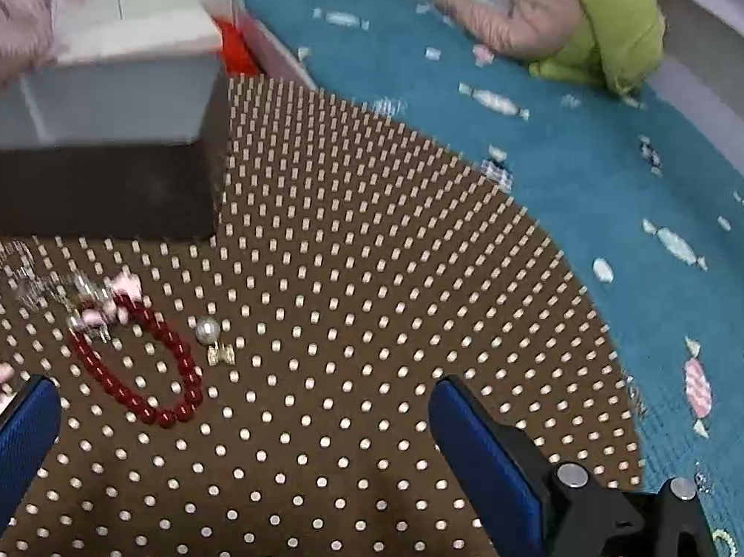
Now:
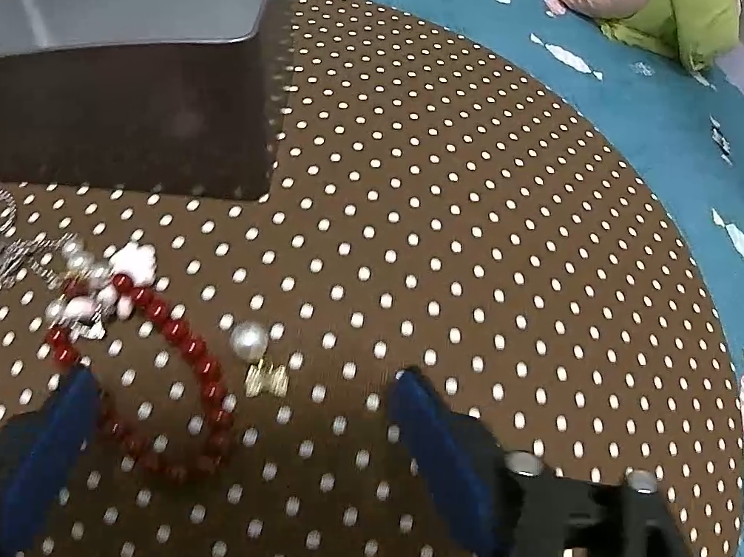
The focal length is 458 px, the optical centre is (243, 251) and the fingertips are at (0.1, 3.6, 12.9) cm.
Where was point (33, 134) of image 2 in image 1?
[45, 200]
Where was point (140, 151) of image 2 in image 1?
[119, 211]
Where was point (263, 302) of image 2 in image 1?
[216, 307]
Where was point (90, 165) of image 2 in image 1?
[84, 222]
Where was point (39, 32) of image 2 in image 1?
[41, 130]
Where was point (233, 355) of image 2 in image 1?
[198, 341]
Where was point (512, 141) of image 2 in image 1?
[414, 192]
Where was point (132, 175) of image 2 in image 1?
[115, 227]
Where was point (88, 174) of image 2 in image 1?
[83, 228]
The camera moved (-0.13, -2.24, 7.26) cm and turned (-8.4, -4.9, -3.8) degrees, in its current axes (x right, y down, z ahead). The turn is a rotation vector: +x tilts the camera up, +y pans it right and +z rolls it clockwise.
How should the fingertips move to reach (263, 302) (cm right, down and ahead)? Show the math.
Match in image 1: (216, 307)
Lens distortion: small
Corrected for the turn = (216, 307) rotated by (8.4, 4.9, 3.8) degrees = (254, 239)
Shift in y = 239 − 302 = -63 px
Pixels from centre = 239 − 251 = -12 px
Depth = (focal length × move down − pixels from centre × move ahead) / shift = (458 × (-2.24) − (-12) × 7.26) / (-63) = (-1025.92 − (-87.12)) / (-63) = -938.8 / (-63) = 14.9 cm
Right of the camera = (x − centre x) × depth / focal length = (263 − 243) × 14.9 / 458 = 0.7 cm
Down from the camera = (y − centre y) × depth / focal length = (302 − 251) × 14.9 / 458 = 1.7 cm
From the fingertips = (right, down, depth) − fingertips = (0.7, 1.7, 14.9) − (0.1, 3.6, 12.9) = (0.6, -1.9, 2.0) cm
Between the fingers? no
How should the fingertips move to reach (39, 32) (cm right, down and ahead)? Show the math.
Match in image 1: (41, 130)
Lens distortion: too large to triangulate
Estimated depth ≈ 13.5 cm
Right of the camera ≈ -7.1 cm
Down from the camera ≈ -7.7 cm
From the fingertips = (right, down, depth) − fingertips = (-7.1, -7.7, 13.5) − (0.1, 3.6, 12.9) = (-7.2, -11.3, 0.6) cm
Between the fingers? no
